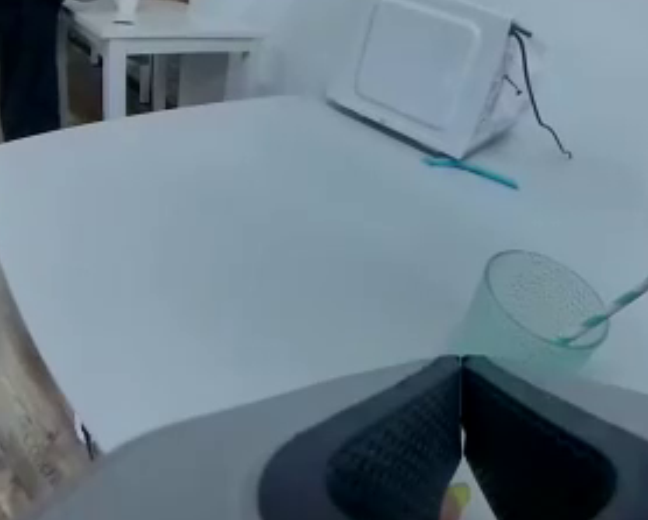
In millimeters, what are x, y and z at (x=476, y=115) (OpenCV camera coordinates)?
(223, -220, 468)

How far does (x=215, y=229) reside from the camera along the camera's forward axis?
0.326 metres

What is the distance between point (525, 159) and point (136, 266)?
2.306 feet

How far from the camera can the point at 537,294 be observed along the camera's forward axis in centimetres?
19.1

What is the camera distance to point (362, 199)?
1.331 feet

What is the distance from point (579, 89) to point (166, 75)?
1.904 m

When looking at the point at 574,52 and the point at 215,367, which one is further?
the point at 574,52

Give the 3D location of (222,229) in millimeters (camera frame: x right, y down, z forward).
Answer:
(-90, -25, 327)

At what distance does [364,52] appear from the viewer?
0.528m

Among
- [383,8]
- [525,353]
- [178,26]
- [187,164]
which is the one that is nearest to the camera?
[525,353]

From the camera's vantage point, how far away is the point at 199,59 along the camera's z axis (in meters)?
1.538

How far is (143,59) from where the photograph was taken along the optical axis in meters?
2.205

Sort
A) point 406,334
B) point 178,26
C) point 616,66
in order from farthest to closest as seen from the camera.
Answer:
point 178,26, point 616,66, point 406,334

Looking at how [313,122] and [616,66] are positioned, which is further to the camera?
[616,66]

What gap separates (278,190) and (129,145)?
0.191 m

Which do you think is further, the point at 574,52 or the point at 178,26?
the point at 178,26

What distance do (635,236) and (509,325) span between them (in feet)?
1.714

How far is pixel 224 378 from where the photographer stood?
0.731 feet

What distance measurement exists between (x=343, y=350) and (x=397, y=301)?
67mm

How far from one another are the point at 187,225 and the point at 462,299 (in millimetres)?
251

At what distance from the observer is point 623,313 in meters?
0.295

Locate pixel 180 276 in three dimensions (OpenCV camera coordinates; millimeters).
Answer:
(-108, 14, 279)

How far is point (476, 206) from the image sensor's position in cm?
43.7
